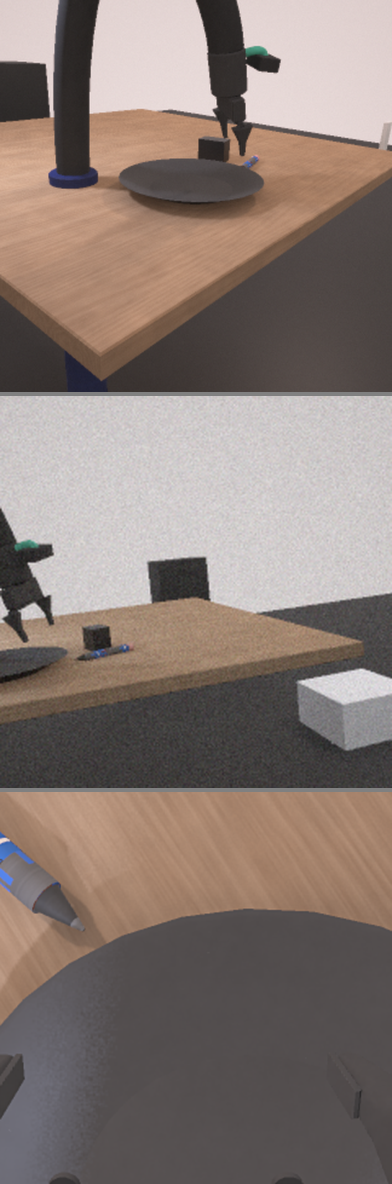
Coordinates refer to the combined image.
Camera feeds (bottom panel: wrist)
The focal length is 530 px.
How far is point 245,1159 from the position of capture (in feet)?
0.717

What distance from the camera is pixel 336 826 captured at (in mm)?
208

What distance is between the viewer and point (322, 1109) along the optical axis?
0.699 ft

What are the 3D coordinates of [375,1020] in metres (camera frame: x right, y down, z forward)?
(0.066, 0.012, 0.200)

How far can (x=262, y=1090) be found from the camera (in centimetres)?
21.5

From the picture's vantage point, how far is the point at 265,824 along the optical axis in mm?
212

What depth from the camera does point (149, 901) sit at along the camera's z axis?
0.721 feet

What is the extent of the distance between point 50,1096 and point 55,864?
9.8cm

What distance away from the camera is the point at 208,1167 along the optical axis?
221mm

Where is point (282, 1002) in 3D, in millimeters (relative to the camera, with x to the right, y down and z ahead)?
(33, 5, 205)

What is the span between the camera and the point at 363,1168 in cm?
21.3

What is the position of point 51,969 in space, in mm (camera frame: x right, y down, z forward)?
(-62, -8, 227)

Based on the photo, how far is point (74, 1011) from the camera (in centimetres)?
20.7
